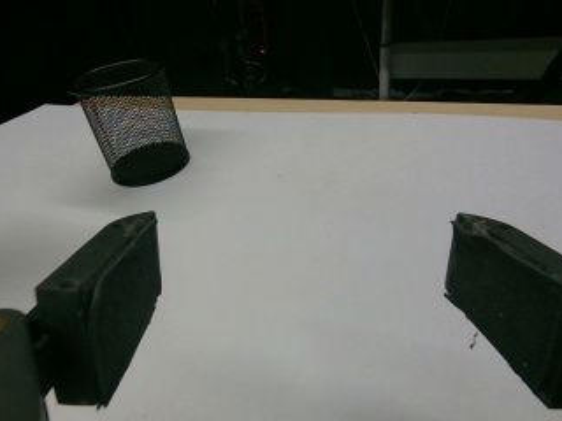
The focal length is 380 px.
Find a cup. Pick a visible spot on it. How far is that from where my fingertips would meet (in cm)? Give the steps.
Where the fingertips would meet: at (300, 232), depth ≈ 11.2 cm
Cup: at (134, 123), depth ≈ 33.7 cm
Ahead = object depth - fingertip depth = 33.7 - 11.2 = 22.5 cm
Right of the fingertips ≈ -12.9 cm
Down from the fingertips ≈ -8.3 cm
Straight-line distance = sqrt(ahead^2 + right^2 + down^2) = sqrt(22.5^2 + (-12.9)^2 + (-8.3)^2) = 27.2 cm
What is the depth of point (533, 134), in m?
0.34
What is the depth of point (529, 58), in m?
1.35
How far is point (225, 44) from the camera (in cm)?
171.4
